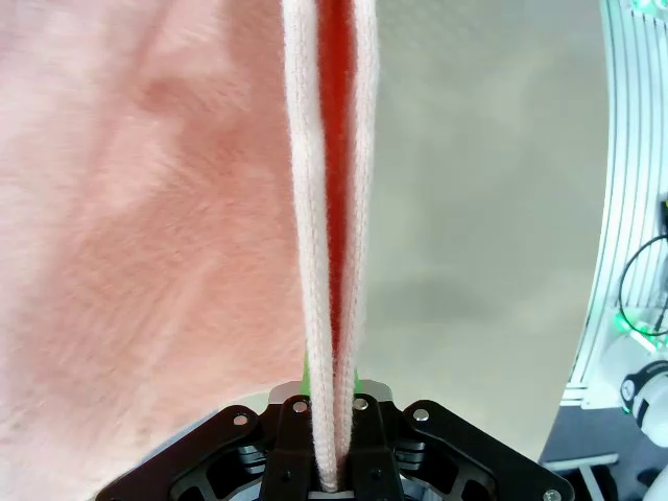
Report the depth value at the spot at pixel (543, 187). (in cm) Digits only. 44.0
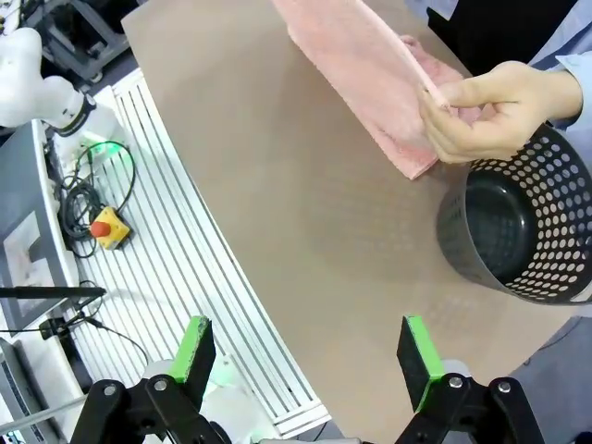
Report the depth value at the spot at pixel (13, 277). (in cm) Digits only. 70.6
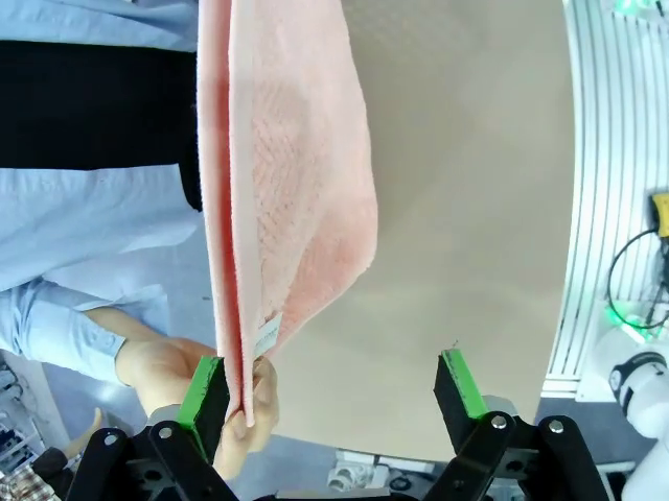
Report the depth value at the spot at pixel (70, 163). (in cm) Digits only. 40.1
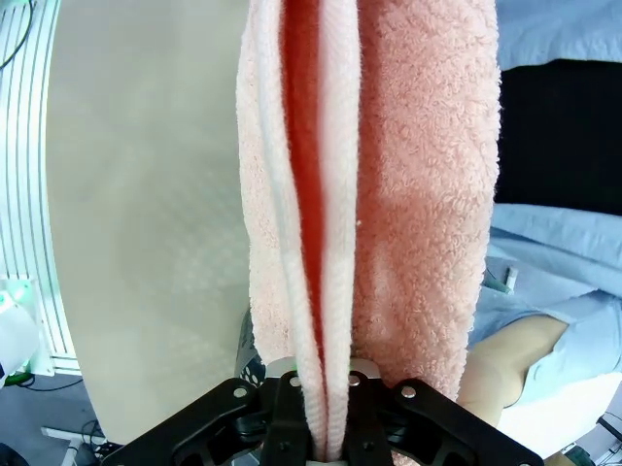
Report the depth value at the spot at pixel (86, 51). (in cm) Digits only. 37.6
